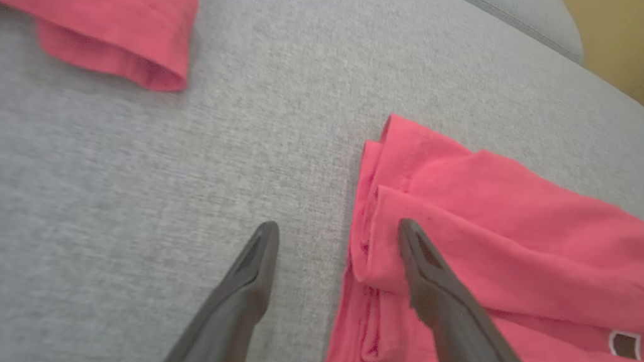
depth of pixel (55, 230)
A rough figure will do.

approx. 9 cm

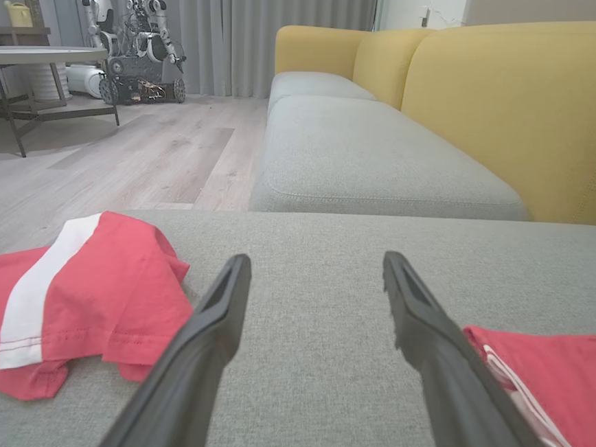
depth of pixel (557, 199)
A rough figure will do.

approx. 64 cm

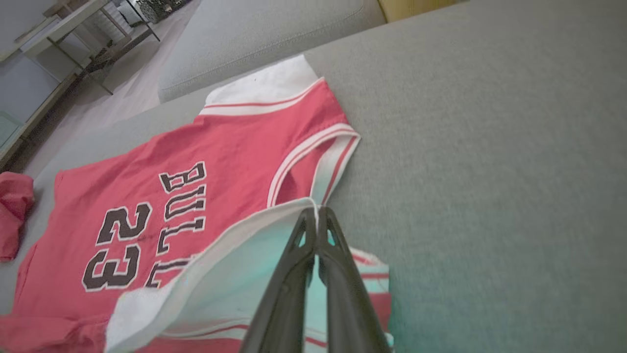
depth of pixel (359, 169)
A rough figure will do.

approx. 20 cm

